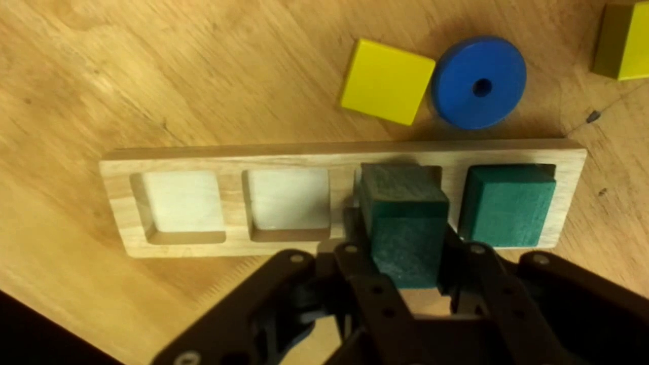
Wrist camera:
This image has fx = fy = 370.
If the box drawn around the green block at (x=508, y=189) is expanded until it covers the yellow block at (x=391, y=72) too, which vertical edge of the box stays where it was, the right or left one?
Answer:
Right
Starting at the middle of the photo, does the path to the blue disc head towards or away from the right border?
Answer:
Towards
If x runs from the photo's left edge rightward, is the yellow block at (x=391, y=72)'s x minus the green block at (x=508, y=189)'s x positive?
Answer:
No
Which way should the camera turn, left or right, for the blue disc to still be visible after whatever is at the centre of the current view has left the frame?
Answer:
Right
